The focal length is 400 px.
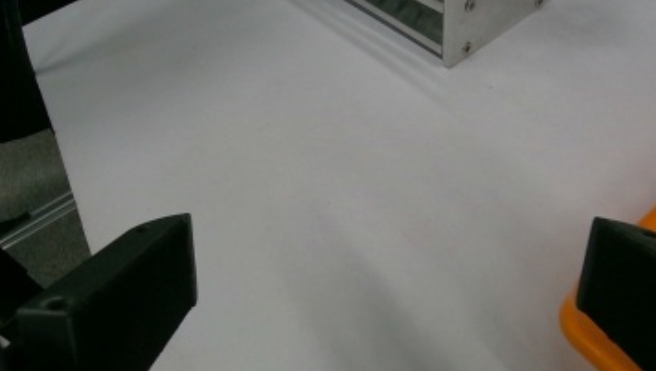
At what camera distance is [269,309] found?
7.74 inches

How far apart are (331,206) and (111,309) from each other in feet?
0.536

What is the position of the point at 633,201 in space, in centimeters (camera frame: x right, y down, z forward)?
(14.7, 0.7, 18.4)

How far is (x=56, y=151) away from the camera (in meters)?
1.387

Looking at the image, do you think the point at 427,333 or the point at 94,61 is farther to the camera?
the point at 94,61

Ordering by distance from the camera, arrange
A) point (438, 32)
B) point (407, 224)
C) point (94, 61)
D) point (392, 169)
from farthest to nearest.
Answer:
1. point (94, 61)
2. point (438, 32)
3. point (392, 169)
4. point (407, 224)

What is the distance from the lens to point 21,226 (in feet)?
3.896

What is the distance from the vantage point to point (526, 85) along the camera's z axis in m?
0.242

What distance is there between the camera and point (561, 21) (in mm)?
269

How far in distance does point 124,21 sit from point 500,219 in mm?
398

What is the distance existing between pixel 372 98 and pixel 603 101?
136 millimetres

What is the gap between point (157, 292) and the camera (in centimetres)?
7.8

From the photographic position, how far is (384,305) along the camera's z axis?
18.4 cm

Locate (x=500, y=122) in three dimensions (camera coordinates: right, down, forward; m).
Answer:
(0.102, -0.037, 0.231)

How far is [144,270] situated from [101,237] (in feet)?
0.671

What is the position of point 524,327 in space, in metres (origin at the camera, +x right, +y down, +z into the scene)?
(0.084, 0.061, 0.164)

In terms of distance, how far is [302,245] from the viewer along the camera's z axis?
0.702ft

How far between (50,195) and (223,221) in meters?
1.294

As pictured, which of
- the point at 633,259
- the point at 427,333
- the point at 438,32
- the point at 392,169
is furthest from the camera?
the point at 438,32

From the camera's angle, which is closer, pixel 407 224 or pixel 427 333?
pixel 427 333

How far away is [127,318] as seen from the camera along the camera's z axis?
6.9cm

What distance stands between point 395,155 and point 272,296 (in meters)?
0.106

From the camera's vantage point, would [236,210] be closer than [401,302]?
No
